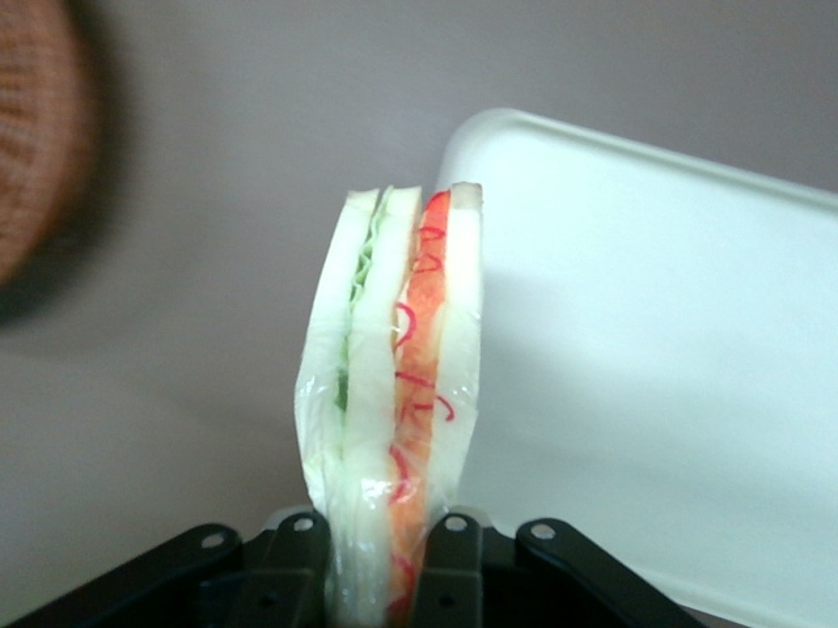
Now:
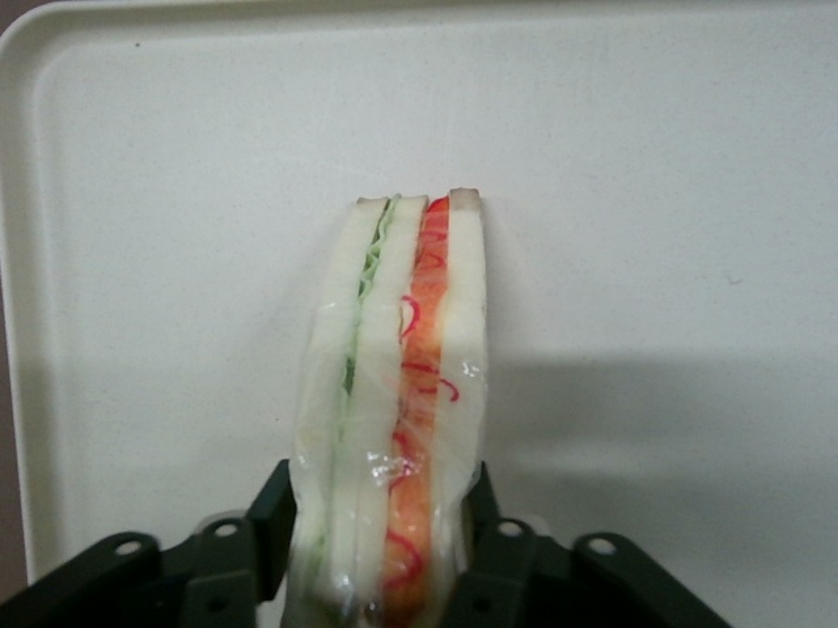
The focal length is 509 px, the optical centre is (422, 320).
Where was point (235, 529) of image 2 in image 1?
on the gripper
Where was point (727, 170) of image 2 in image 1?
out of view
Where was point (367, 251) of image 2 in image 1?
moved
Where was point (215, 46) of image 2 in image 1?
[595, 158]
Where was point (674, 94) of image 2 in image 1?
out of view
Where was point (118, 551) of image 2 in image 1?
on the gripper
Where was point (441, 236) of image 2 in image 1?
moved
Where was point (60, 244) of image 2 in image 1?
hidden
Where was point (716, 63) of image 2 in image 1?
out of view
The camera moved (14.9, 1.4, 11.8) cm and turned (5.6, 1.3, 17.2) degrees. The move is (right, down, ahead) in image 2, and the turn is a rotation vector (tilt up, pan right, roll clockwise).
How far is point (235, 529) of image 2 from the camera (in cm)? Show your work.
Match in image 1: it moves with the camera, so can't triangulate
Depth ≈ 11.5 cm
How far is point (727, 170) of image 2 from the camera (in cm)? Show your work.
Match in image 1: out of view, so can't triangulate
Depth ≈ 18.9 cm
